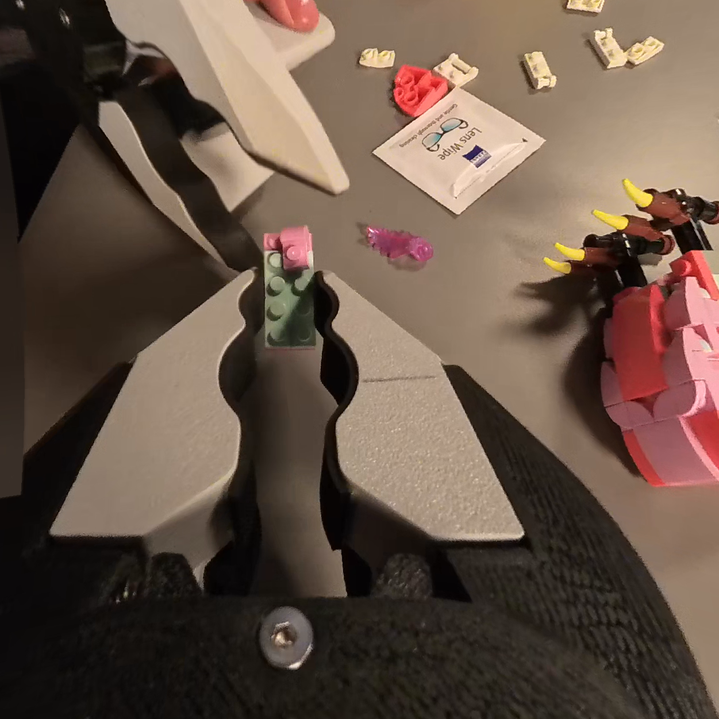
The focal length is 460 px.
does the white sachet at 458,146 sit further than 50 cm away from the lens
no
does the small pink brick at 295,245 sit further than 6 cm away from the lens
yes
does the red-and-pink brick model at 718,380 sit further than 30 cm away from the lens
no
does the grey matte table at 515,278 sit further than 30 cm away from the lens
no
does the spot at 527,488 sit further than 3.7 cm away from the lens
yes
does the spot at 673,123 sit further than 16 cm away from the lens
yes
